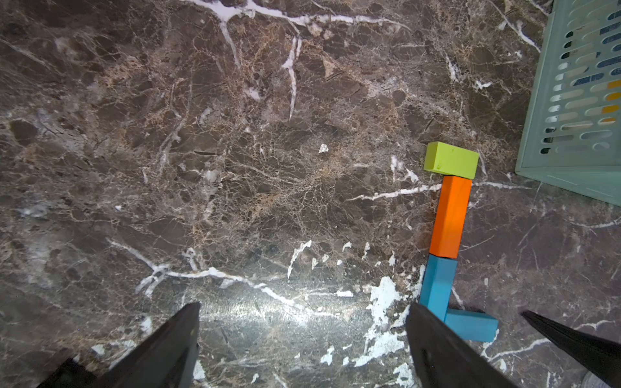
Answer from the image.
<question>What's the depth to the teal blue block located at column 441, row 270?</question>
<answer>25.6 centimeters</answer>
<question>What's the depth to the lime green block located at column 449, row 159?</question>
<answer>24.6 centimeters</answer>
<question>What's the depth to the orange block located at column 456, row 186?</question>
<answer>25.1 centimeters</answer>
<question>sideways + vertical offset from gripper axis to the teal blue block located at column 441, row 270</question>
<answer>right: 16.2 centimeters, then down: 10.2 centimeters</answer>
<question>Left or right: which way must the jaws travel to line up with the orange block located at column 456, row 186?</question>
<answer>right</answer>
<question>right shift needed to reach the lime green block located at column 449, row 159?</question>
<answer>yes</answer>
